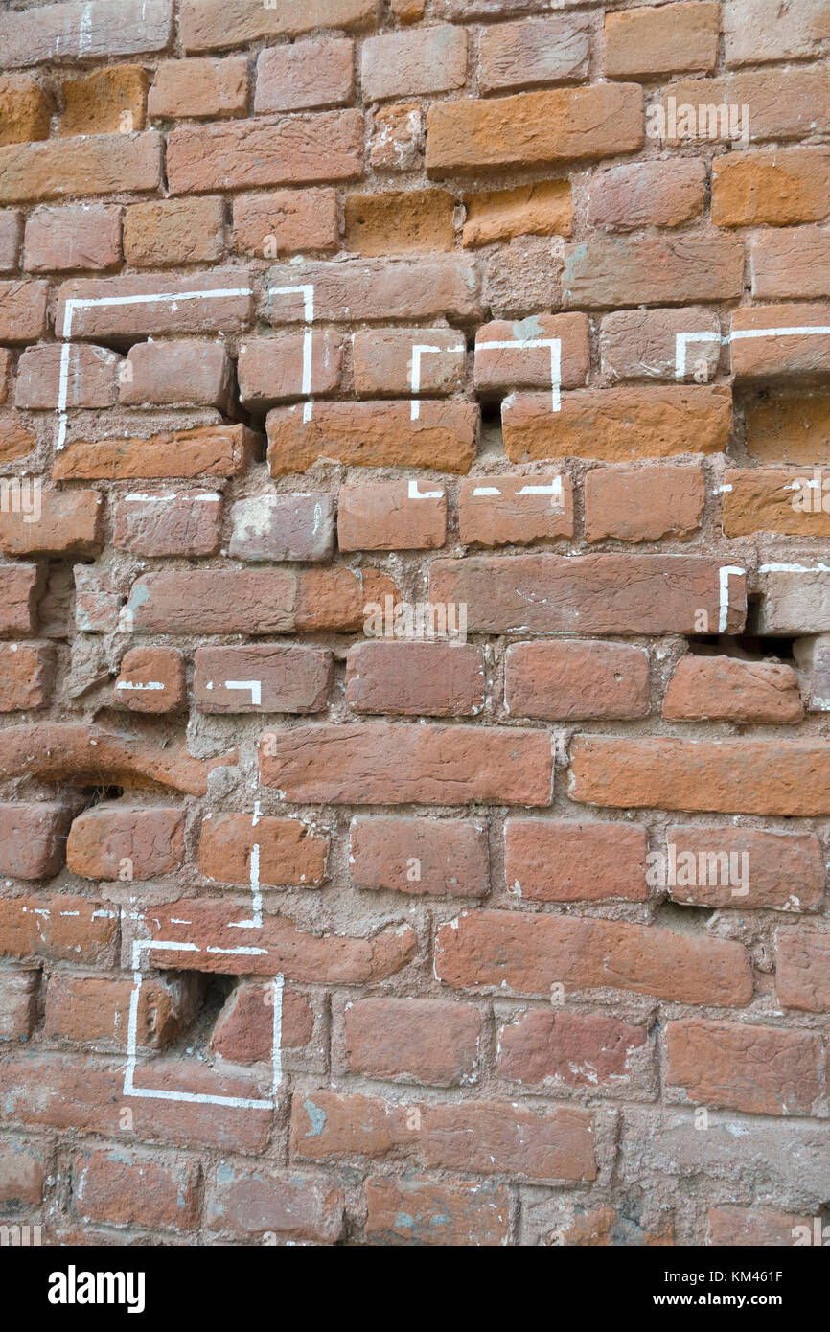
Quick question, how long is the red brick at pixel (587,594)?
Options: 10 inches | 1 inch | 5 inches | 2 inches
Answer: 10 inches
